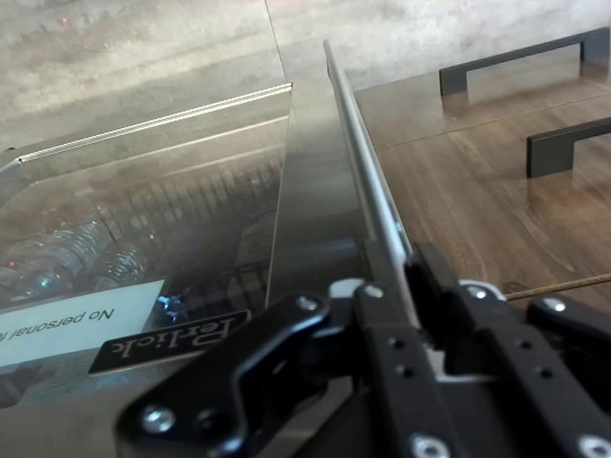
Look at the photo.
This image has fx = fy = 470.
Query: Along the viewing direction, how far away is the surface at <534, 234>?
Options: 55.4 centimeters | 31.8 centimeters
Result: 31.8 centimeters
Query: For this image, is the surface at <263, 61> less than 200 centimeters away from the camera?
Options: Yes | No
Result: Yes
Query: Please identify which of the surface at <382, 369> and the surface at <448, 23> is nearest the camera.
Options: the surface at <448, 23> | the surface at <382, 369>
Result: the surface at <382, 369>
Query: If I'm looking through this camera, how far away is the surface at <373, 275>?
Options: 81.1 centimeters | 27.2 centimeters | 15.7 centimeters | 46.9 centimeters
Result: 15.7 centimeters
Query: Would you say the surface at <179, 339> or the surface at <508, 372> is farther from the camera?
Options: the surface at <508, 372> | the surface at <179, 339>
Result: the surface at <179, 339>
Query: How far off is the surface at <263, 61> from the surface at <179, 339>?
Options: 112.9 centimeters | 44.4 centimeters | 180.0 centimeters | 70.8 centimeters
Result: 70.8 centimeters
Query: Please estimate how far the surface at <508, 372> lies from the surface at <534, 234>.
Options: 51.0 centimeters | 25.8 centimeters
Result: 25.8 centimeters
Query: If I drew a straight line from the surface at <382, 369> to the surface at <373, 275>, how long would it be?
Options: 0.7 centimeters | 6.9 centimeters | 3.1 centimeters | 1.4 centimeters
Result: 6.9 centimeters
